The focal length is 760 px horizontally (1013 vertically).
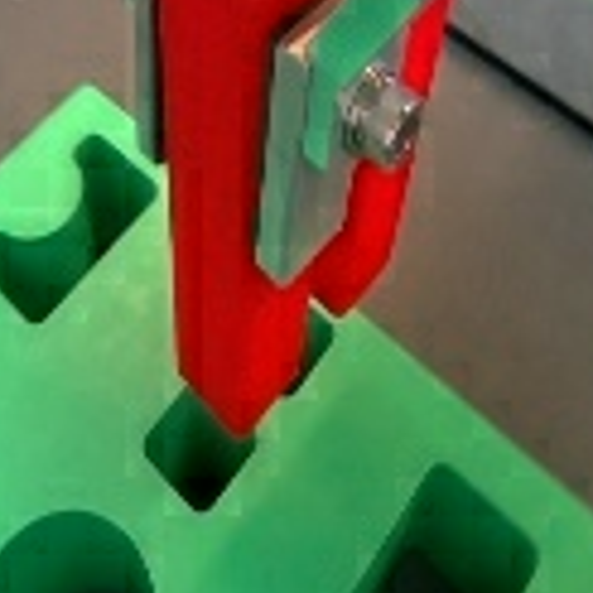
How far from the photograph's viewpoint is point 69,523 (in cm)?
21.9

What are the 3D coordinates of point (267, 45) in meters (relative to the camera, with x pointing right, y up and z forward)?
(-0.005, 0.029, 0.120)

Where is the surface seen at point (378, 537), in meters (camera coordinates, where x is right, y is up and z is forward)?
(0.023, -0.051, 0.218)

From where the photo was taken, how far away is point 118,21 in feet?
1.28

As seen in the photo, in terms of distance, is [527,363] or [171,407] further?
[527,363]

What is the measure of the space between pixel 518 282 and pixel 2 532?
8.51 inches

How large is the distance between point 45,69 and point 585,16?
0.26 m

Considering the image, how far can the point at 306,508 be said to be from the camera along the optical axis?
8.70 inches

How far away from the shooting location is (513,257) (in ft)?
1.08

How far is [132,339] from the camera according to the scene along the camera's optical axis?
0.800ft

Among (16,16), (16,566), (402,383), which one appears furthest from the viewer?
(16,16)

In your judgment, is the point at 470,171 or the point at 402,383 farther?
the point at 470,171

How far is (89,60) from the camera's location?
37.7 centimetres

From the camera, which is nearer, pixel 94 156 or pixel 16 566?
pixel 16 566

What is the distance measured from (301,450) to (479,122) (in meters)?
0.18

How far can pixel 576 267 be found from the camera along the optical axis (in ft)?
1.08

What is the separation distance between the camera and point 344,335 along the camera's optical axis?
0.25m

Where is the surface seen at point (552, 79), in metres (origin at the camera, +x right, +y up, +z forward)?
(0.116, 0.075, 0.369)

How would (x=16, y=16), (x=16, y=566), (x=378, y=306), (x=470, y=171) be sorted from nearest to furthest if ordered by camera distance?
(x=16, y=566) < (x=378, y=306) < (x=470, y=171) < (x=16, y=16)

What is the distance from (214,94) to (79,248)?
0.536 ft

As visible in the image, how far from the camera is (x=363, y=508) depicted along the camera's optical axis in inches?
8.74

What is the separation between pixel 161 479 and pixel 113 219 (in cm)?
11.2

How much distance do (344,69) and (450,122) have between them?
0.26m
